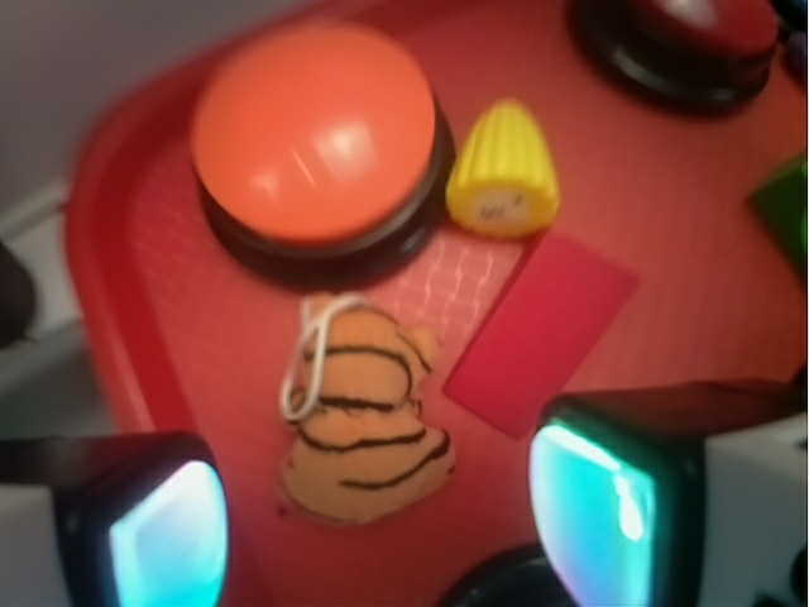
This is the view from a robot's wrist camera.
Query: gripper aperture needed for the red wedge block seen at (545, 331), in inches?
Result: 1.2in
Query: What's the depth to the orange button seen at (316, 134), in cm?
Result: 11.1cm
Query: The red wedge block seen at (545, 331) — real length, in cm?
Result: 5.9cm
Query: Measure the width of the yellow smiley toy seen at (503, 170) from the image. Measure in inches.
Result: 1.3in
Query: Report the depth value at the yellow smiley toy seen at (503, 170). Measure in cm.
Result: 11.4cm
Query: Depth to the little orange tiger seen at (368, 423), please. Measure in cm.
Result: 10.6cm
